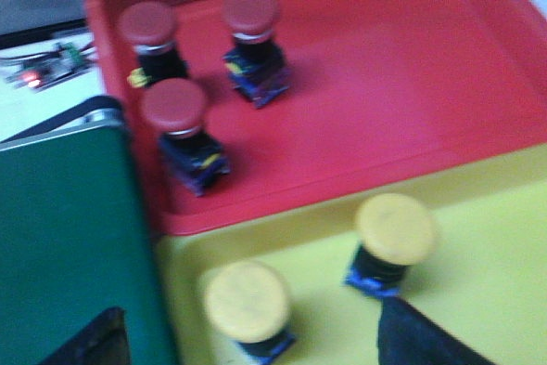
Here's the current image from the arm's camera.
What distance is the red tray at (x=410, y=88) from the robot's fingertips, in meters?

0.29

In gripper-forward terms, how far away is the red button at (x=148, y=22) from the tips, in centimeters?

22

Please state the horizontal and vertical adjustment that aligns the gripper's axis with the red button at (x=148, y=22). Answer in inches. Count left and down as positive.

[+3, -3]

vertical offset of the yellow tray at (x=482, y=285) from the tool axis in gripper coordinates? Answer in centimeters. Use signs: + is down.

+7

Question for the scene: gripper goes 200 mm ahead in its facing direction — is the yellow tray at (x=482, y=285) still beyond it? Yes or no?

No

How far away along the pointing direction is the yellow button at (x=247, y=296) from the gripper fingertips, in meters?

0.08

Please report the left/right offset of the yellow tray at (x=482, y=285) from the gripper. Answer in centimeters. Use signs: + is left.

-14

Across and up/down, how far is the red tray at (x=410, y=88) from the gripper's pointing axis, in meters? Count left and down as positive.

[-0.12, -0.04]

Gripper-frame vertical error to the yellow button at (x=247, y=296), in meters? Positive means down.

+0.04

